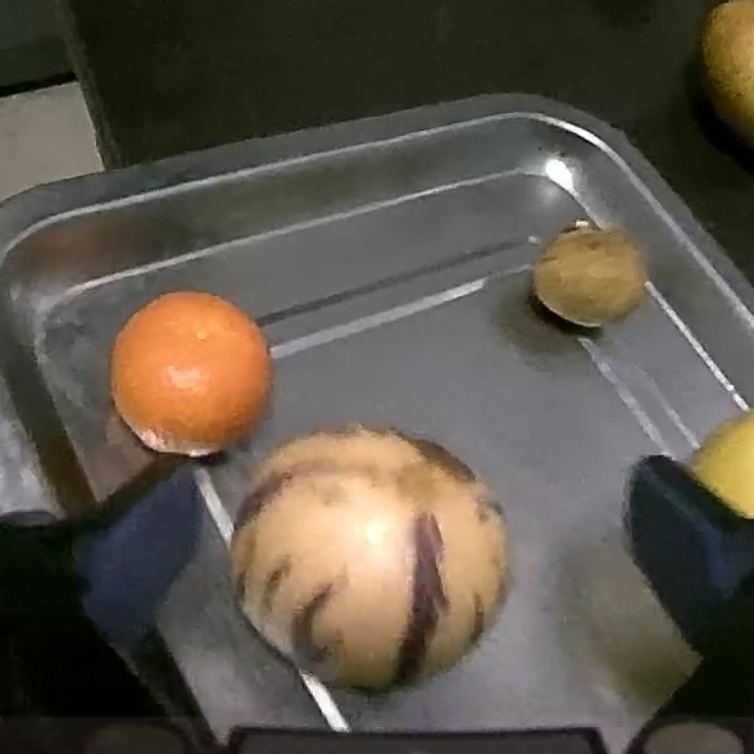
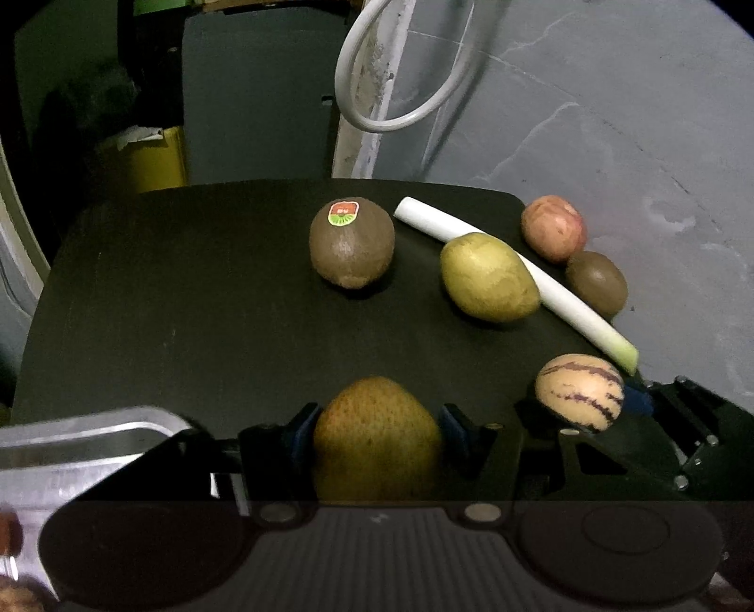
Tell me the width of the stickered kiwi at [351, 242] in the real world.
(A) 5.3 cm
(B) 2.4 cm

(A)

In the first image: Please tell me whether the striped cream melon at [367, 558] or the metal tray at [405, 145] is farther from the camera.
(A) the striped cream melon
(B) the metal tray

(B)

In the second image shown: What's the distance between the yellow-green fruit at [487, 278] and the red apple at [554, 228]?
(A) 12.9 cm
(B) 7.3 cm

(A)

